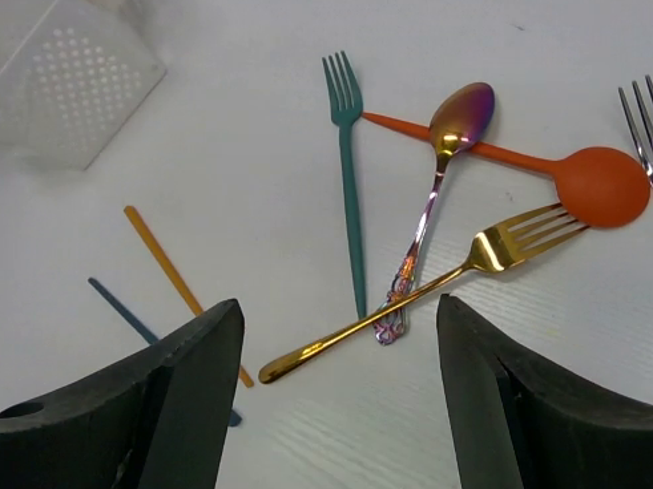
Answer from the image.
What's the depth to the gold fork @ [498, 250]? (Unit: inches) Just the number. 10.3
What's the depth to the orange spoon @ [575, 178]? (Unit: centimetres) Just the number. 25.7
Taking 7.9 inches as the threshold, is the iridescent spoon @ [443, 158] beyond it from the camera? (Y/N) Y.
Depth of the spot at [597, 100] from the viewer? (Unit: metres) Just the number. 0.271
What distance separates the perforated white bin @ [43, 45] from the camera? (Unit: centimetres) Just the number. 37.7
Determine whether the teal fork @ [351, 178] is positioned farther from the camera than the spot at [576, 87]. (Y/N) Y.
